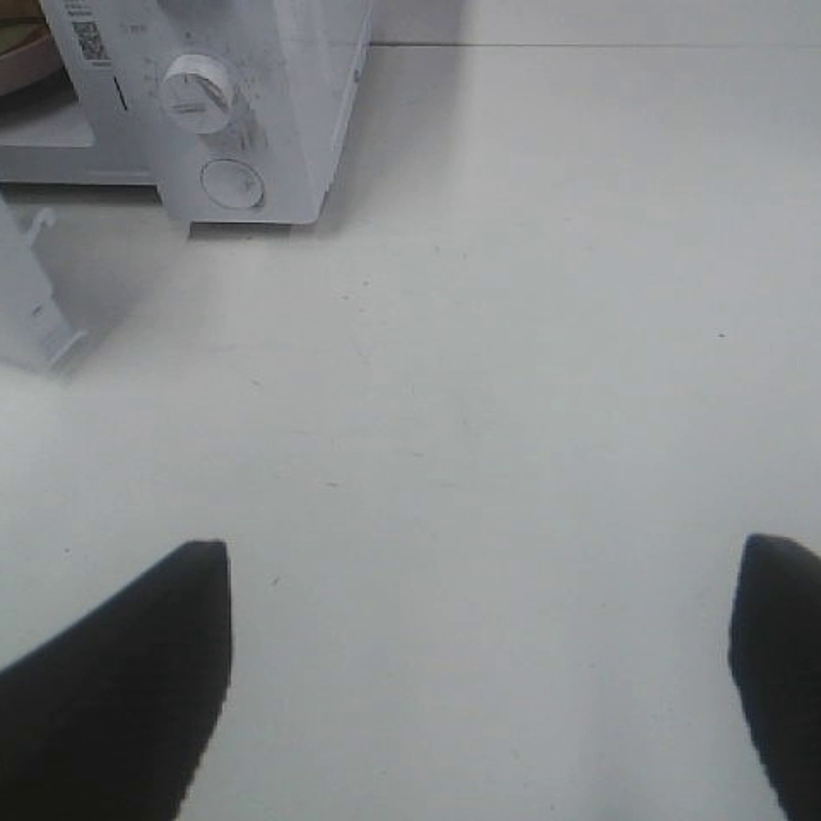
Find: distance between gripper tips and the round button at (233, 183).
Answer: approximately 0.432 meters
